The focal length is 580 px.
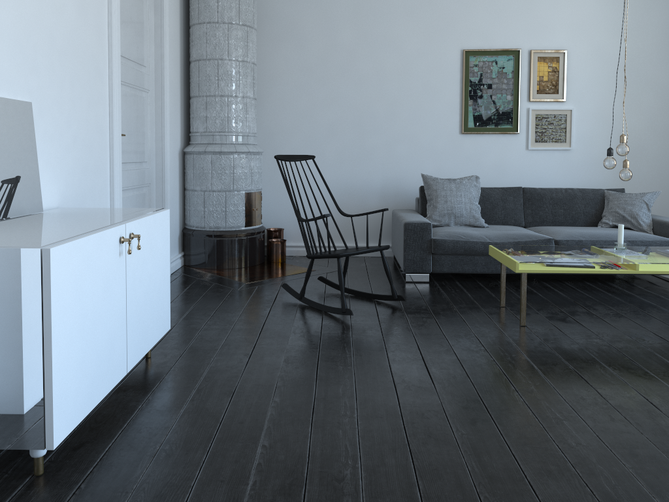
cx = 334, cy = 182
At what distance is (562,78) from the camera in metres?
5.58

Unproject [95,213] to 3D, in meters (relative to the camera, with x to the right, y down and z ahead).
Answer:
(-2.79, 0.36, 6.71)

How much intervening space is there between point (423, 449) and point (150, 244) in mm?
1446

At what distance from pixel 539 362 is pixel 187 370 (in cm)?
170

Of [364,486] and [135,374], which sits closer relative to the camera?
[364,486]

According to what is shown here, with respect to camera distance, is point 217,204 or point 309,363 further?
point 217,204

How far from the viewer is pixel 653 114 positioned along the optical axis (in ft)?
18.4

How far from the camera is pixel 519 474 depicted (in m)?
1.83

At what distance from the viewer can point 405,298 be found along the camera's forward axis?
405cm

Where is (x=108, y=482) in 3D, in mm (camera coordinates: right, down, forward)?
(-700, 926, 1778)

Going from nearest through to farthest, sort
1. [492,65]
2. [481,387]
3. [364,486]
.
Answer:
[364,486], [481,387], [492,65]

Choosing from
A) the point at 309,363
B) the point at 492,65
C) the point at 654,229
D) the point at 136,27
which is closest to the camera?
the point at 309,363

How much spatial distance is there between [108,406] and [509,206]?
3.91 metres

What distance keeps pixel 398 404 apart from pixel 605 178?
165 inches

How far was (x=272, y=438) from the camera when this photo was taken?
6.74 ft

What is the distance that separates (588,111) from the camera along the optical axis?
560 cm

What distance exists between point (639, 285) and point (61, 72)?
171 inches

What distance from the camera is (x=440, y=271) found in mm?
4531

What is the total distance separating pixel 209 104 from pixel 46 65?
7.44ft

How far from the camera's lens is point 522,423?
7.17 feet

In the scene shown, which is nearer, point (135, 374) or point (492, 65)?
point (135, 374)

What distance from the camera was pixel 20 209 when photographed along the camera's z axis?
2464 millimetres

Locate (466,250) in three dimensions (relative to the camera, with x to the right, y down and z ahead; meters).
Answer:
(1.03, 0.53, 4.49)
